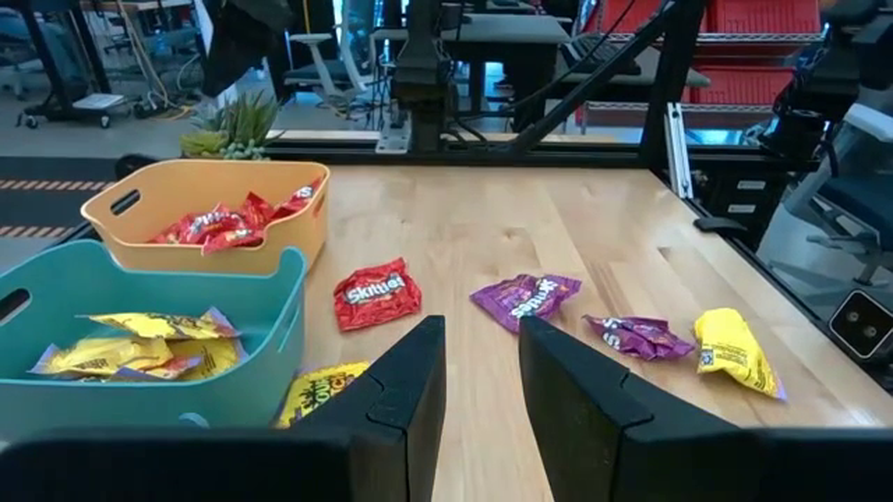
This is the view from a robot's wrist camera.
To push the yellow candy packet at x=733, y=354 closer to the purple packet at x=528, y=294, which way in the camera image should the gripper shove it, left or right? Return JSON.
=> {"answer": "left"}
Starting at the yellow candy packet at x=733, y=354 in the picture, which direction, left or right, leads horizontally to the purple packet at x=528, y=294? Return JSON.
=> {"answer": "left"}
